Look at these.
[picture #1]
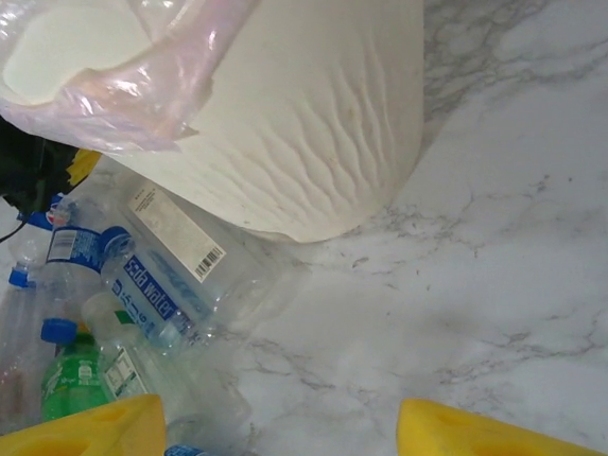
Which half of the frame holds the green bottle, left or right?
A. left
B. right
A
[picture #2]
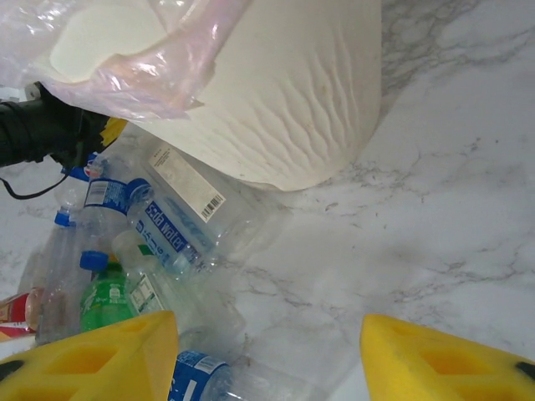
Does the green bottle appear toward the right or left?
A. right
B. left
B
